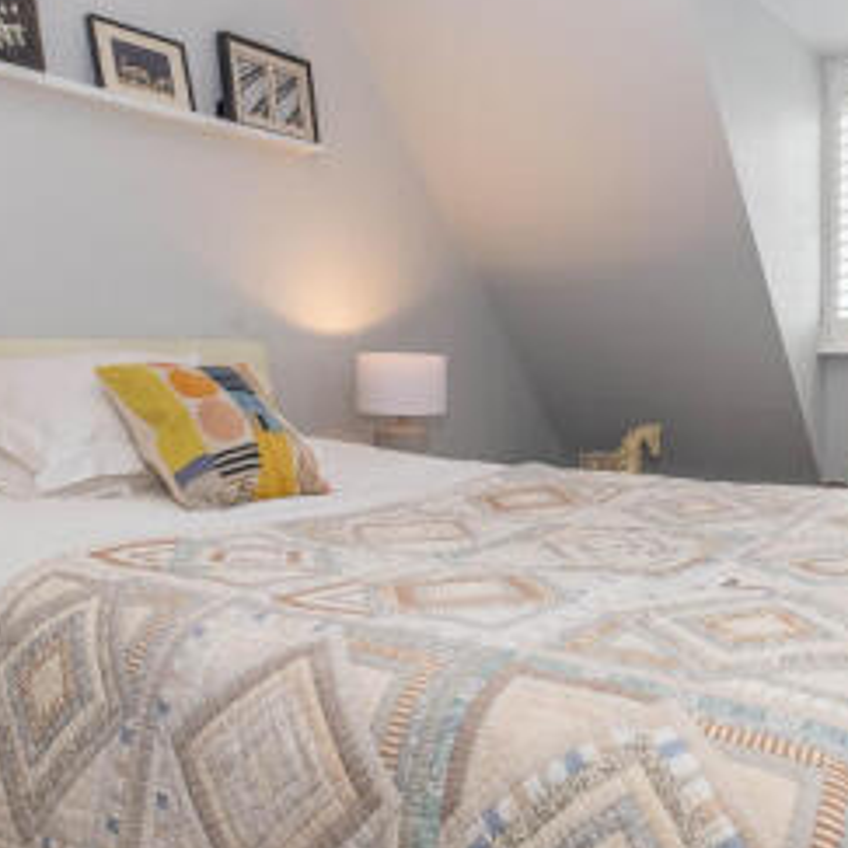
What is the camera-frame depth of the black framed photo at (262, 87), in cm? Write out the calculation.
Opposite edges: (218, 33), (319, 142)
Physical size across the view ≈ 49.8 cm
Size in the image = sqrt((319 - 218)^2 + (142 - 33)^2) = 149 px
Focal length ≈ 950 px
Depth = focal length * physical size / size in the image = 950 * 49.8 / 149 = 317.5 cm
